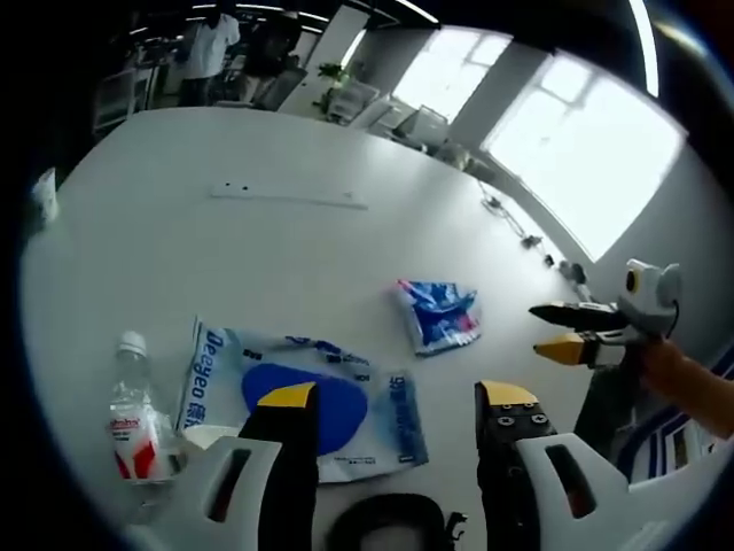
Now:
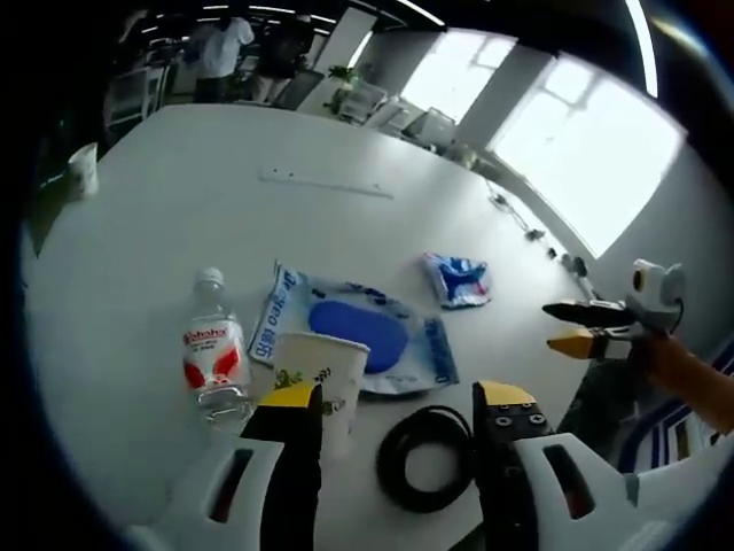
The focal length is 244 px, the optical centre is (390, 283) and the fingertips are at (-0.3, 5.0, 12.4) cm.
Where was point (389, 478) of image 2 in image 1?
out of view
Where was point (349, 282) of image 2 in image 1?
[290, 337]
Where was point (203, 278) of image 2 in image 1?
[123, 346]
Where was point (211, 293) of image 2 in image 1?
[132, 364]
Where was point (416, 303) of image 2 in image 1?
[384, 352]
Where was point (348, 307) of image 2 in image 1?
[289, 370]
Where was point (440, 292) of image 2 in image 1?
[415, 336]
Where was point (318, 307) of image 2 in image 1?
[251, 373]
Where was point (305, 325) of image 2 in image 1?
[238, 395]
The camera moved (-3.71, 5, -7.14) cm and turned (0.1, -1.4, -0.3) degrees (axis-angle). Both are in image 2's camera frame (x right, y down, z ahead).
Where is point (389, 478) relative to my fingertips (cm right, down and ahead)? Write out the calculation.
In image 1: out of view, so can't triangulate
Depth ≈ 16.3 cm
Right of the camera ≈ -0.1 cm
Down from the camera ≈ 17.1 cm
Offset = (right, down, depth) - fingertips = (-0.1, 17.1, 16.3) - (-0.3, 5.0, 12.4) = (0.2, 12.1, 3.9) cm
Between the fingers? no
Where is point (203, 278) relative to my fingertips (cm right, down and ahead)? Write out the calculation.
In image 1: (123, 346)
Lens distortion: too large to triangulate
Depth ≈ 16.5 cm
Right of the camera ≈ -16.2 cm
Down from the camera ≈ -0.4 cm
Offset = (right, down, depth) - fingertips = (-16.2, -0.4, 16.5) - (-0.3, 5.0, 12.4) = (-15.9, -5.4, 4.1) cm
Between the fingers? no
